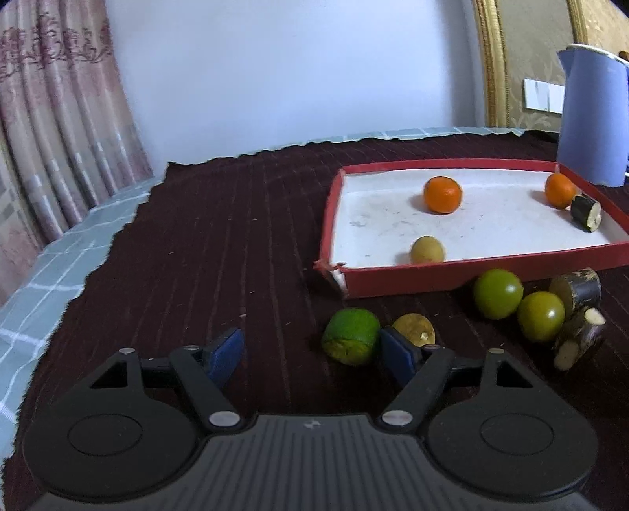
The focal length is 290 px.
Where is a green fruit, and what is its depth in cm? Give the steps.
Position in the image: (350, 336)
Opposite edges: (325, 328), (377, 343)
Span in pixels = sqrt((377 - 325)**2 + (343 - 328)**2) = 54 px
True span ~ 2.7 cm
Depth = focal length * true span / span in pixels = 290 * 2.7 / 54 = 14.5 cm
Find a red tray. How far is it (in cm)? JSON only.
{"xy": [452, 275], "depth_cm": 18.3}
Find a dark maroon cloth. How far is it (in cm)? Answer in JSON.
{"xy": [216, 256], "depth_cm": 29.4}
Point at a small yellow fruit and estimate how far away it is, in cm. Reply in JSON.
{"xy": [427, 250], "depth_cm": 20.3}
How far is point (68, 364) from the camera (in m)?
0.191
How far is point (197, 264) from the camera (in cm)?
28.8
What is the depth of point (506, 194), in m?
0.291
